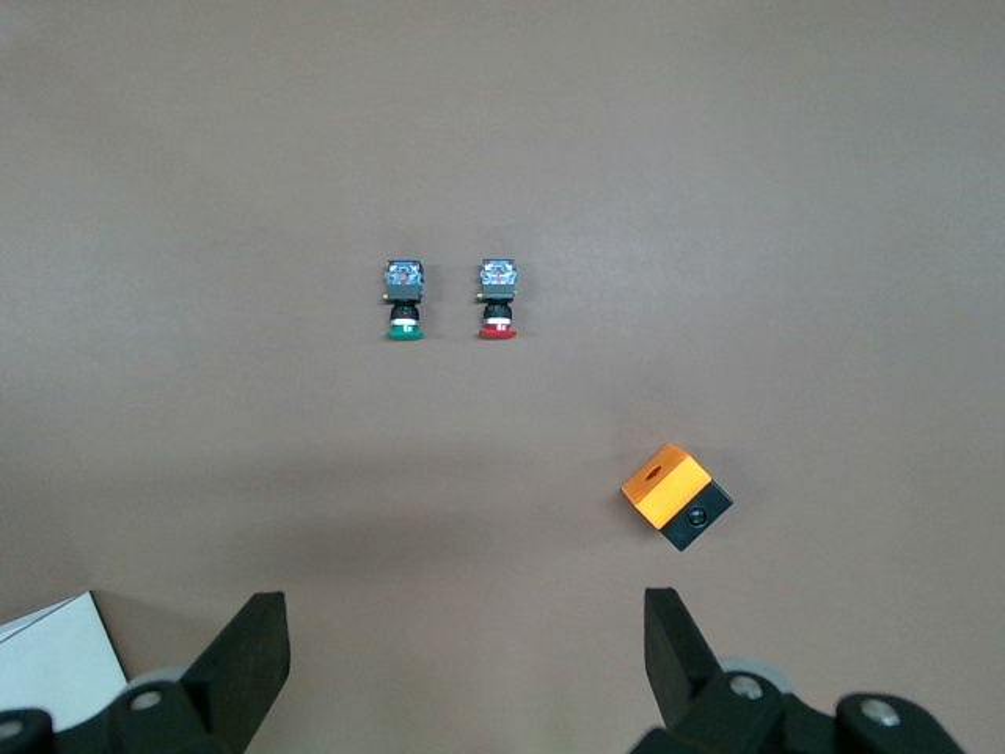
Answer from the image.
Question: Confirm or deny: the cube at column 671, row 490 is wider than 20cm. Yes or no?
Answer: No.

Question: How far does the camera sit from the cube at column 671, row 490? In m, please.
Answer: 0.581m.

